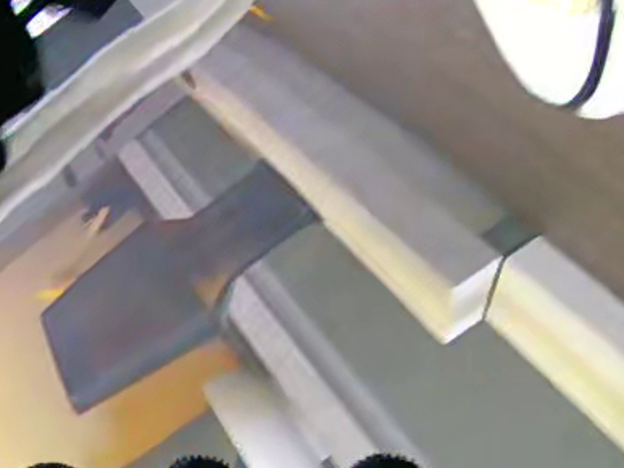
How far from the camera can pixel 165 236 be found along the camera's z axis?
755mm

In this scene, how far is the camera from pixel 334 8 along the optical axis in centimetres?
62.5

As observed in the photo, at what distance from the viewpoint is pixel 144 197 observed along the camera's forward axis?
0.80 meters

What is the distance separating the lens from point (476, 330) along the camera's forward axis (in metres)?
0.57

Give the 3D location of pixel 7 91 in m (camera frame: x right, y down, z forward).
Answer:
(-0.060, -0.028, 0.170)

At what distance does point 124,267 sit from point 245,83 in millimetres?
200

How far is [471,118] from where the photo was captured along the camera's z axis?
1.735ft

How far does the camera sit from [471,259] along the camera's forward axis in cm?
58.9

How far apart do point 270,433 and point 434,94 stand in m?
0.24

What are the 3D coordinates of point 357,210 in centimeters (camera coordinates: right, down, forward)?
(2.9, -1.5, 66.3)

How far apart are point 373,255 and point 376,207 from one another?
0.04 metres

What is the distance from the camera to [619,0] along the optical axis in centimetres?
20.1

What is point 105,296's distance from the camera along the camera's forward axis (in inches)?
29.48

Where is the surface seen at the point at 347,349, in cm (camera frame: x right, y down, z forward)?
(2.1, 7.9, 60.1)

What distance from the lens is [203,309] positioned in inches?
27.00
